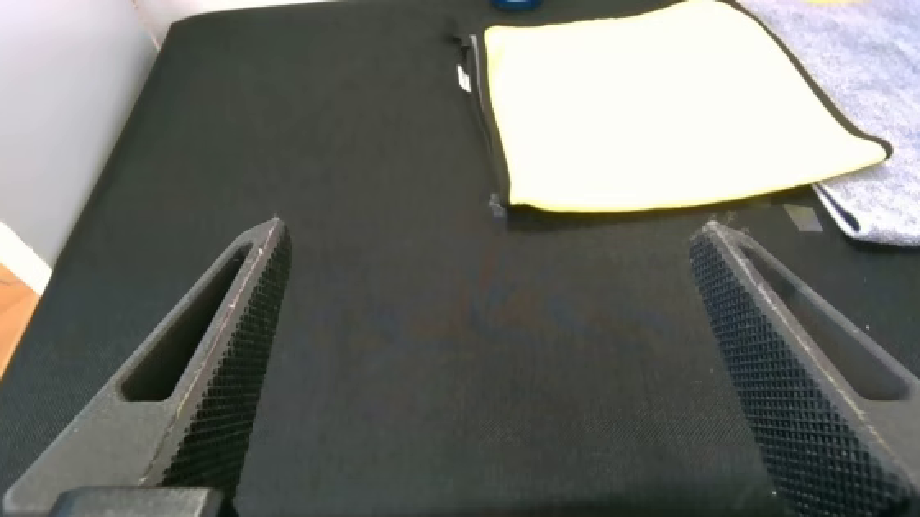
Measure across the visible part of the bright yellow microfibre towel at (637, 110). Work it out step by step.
True size ≈ 28.3 cm
Endpoints: (498, 129), (808, 87)
Size in the image = √((808 - 498)² + (129 - 87)²) = 313 px
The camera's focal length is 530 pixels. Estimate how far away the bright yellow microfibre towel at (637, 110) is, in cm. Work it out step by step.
Distance from the camera = focal length · true size / size in the image = 530 · 28.3 / 313 = 47.9 cm
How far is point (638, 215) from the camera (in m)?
0.421
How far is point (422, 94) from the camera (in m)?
0.540
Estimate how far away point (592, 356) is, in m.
0.346
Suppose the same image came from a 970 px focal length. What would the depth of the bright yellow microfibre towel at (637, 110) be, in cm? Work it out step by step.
Distance from the camera = focal length · true size / size in the image = 970 · 28.3 / 313 = 87.7 cm
